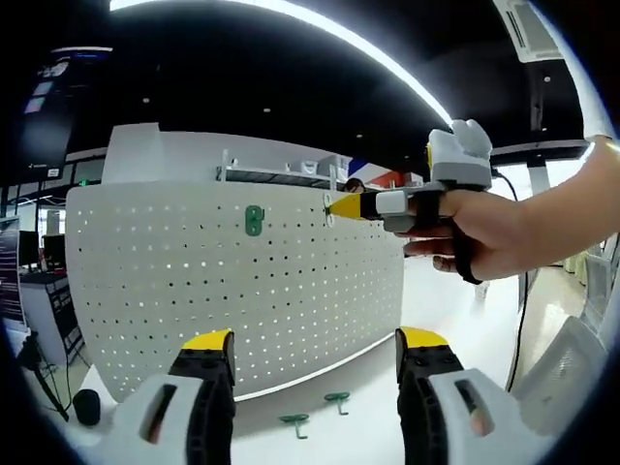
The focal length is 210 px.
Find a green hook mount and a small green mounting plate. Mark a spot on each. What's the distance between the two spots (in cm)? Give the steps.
Green hook mount: at (336, 397), depth ≈ 26.9 cm
Small green mounting plate: at (255, 213), depth ≈ 29.4 cm
Offset across the image ≈ 33.4 cm
Depth offset = 29.4 - 26.9 = 2.5 cm
Straight-line distance = √(offset across the image² + depth offset²) = √(33.4² + 2.5²) = 33.5 cm
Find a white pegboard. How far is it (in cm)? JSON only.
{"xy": [167, 266], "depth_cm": 22.2}
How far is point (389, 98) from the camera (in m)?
2.230
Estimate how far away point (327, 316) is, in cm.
37.0
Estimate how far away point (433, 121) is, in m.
2.666
